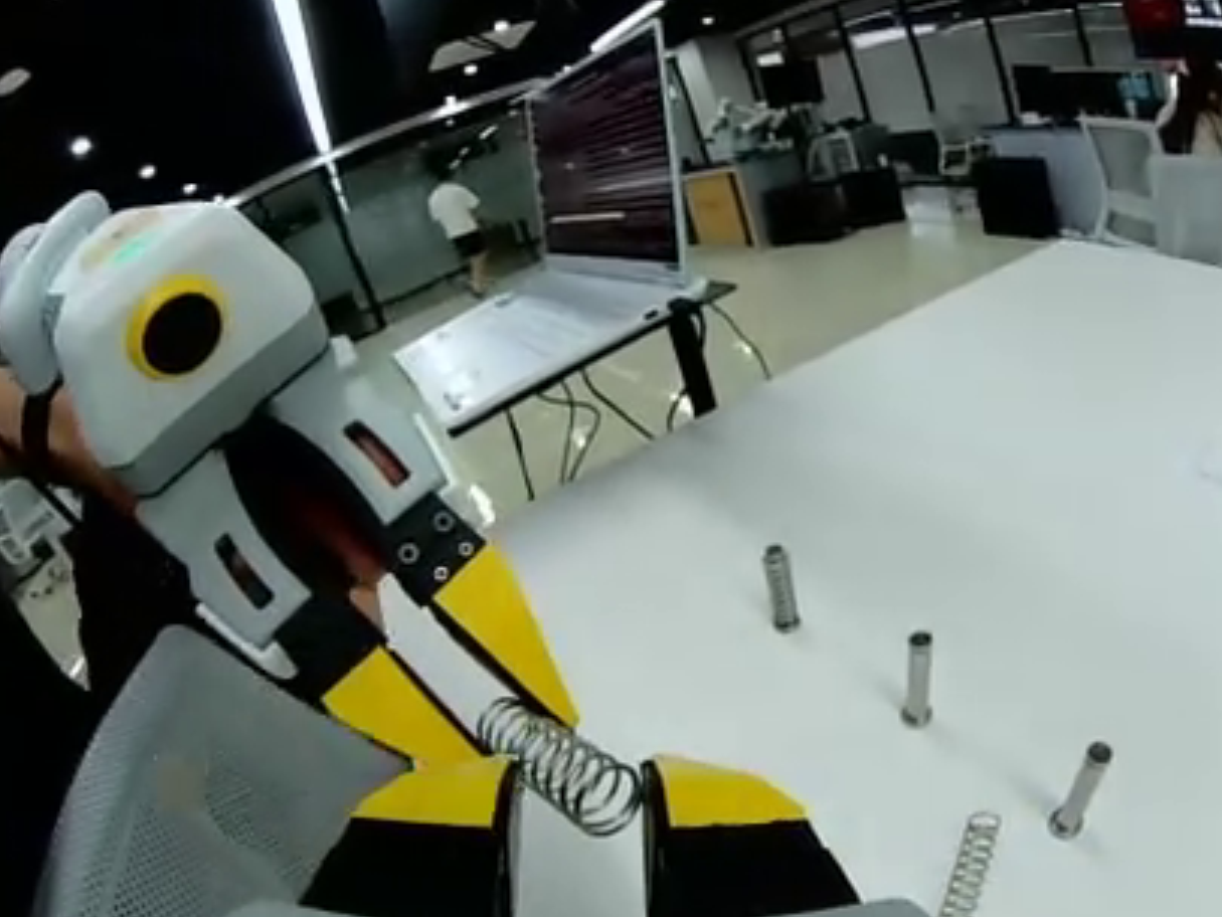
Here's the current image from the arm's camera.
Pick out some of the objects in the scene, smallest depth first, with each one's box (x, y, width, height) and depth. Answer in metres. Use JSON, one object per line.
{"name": "metal pin", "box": [902, 630, 30, 97], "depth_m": 0.264}
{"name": "metal pin", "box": [763, 543, 37, 87], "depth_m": 0.345}
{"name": "computer monitor", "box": [528, 21, 157, 260], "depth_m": 0.576}
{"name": "laptop", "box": [395, 21, 311, 401], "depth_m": 0.609}
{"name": "computer monitor", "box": [1011, 63, 60, 58], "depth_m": 3.154}
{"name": "white office chair", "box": [935, 106, 49, 75], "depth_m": 4.003}
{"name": "white office chair", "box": [806, 130, 54, 51], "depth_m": 4.447}
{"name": "computer monitor", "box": [757, 60, 67, 49], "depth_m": 4.458}

